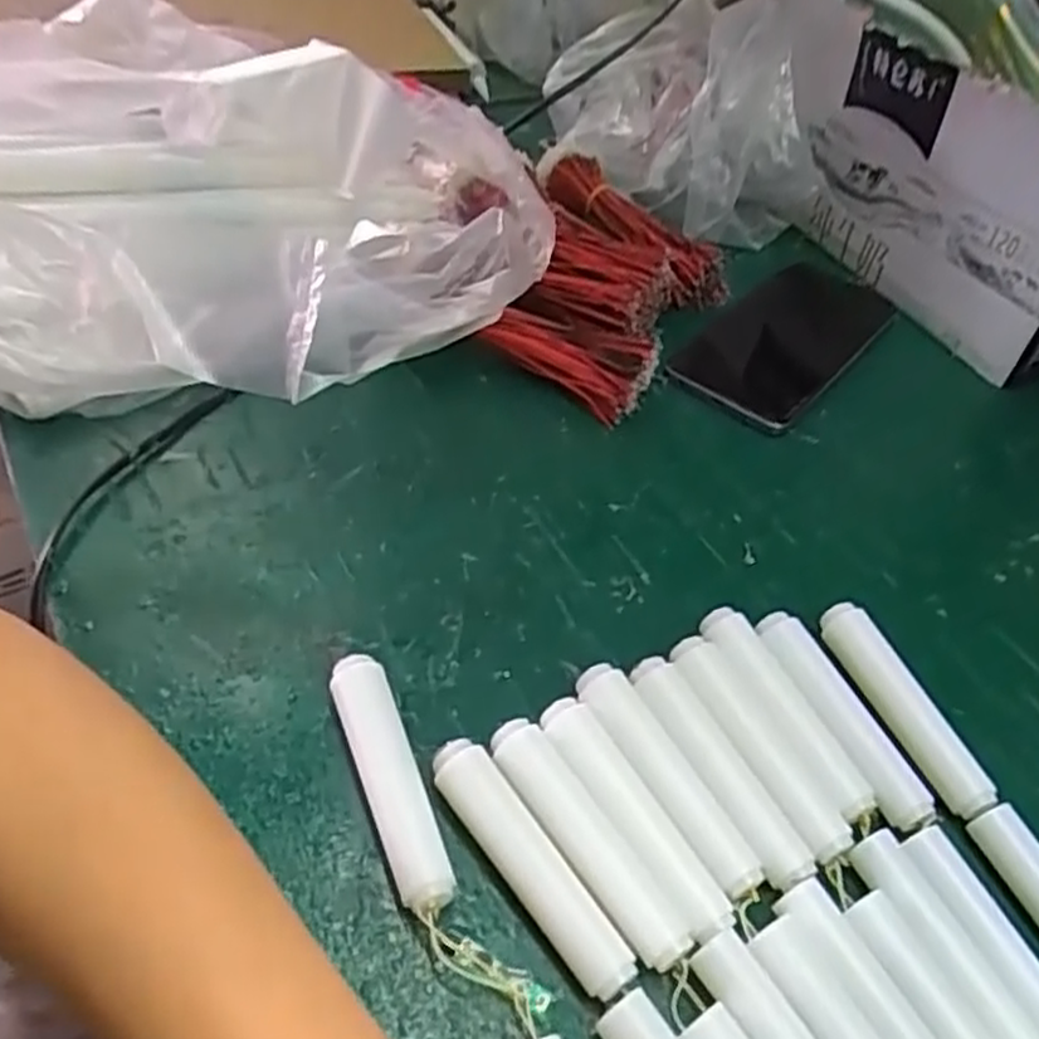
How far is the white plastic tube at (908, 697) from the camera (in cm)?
34.0
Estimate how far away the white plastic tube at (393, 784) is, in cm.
30.3
